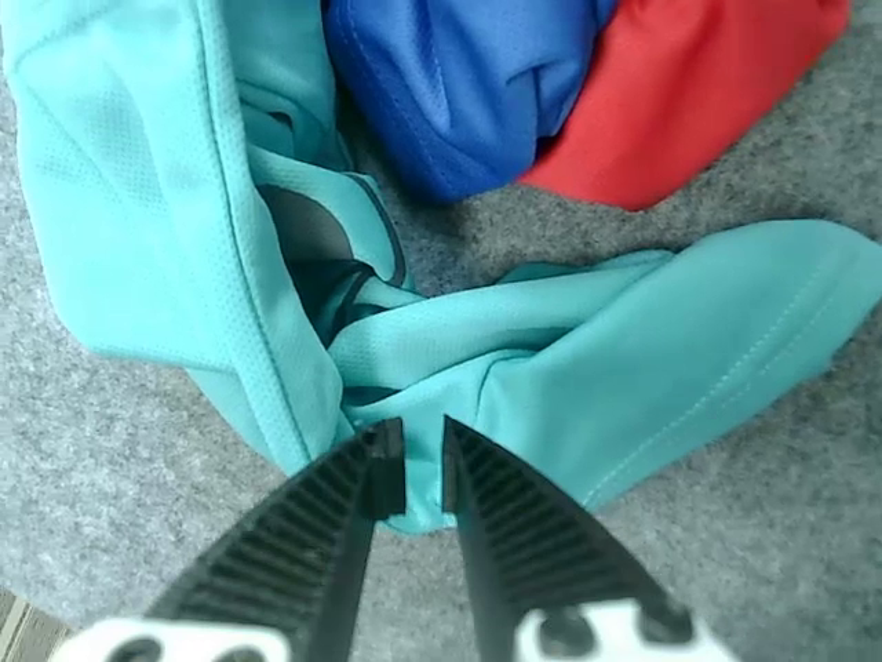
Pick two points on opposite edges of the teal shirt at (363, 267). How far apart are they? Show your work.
True size ≈ 19.9 cm
Edge pixels: (17, 117), (733, 427)
Apparent size = √((733 - 17)² + (427 - 117)²) = 780 px
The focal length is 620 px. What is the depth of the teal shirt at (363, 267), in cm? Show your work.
Depth = focal length · true size / apparent size = 620 · 19.9 / 780 = 15.8 cm
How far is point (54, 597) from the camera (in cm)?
23.3
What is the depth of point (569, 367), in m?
0.153
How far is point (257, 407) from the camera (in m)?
0.137
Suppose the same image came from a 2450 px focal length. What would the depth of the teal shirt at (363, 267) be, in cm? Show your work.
Depth = focal length · true size / apparent size = 2450 · 19.9 / 780 = 62.5 cm
